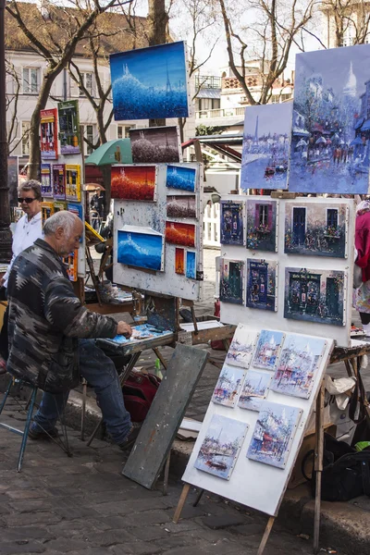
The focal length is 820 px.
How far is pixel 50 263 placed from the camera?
475 centimetres

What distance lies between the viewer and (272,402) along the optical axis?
13.0ft

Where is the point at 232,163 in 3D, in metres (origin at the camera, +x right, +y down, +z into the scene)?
(1.06, -2.53, 18.11)

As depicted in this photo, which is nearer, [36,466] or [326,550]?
[326,550]

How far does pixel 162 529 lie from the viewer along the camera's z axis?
160 inches

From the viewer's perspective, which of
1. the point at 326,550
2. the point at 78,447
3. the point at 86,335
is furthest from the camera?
the point at 78,447

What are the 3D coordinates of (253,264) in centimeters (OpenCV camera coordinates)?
(37, -7, 434)

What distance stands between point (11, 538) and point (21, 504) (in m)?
0.47

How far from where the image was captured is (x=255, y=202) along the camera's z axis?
431 cm

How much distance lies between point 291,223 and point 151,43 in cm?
896

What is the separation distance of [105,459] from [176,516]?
45.3 inches

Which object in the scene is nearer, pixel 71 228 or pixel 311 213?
pixel 311 213

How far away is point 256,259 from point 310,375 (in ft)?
2.41

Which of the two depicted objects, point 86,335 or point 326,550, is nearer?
point 326,550

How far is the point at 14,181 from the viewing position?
17.8m

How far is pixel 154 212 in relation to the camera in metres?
5.34

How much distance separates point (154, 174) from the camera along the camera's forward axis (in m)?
5.27

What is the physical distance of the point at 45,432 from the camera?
5.41 metres

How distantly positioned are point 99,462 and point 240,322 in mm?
1435

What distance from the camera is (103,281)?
6535 millimetres

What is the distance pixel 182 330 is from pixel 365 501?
1.67 metres

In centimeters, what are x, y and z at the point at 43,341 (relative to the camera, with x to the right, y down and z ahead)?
(-83, 38, 479)

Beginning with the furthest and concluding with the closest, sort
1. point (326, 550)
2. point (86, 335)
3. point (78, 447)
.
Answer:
point (78, 447) > point (86, 335) > point (326, 550)
